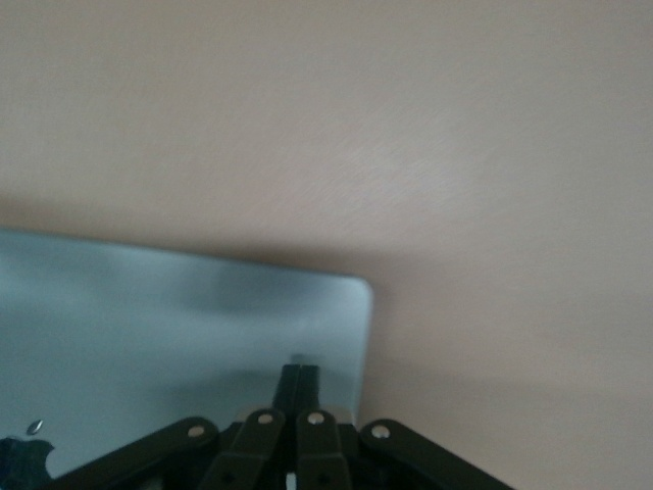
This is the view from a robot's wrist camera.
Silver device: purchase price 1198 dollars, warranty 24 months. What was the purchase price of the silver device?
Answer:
1198 dollars
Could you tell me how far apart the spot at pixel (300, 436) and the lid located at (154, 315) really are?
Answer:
10.4 cm
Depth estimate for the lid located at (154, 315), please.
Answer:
18.0 cm
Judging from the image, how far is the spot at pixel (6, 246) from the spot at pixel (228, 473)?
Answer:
16.3 cm
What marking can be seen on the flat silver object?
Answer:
It has a dark, shiny apple-shaped logo, partly cut off at the edge of the photo.
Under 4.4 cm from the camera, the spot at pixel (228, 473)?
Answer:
No
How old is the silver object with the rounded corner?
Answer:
Can't tell from the photo.
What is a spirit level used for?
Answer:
It is used to check whether a surface is perfectly horizontal or vertical.
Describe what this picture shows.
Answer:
A black gripper reaches in from the bottom over the corner of a silver device with an apple logo, which rests on a plain beige surface.
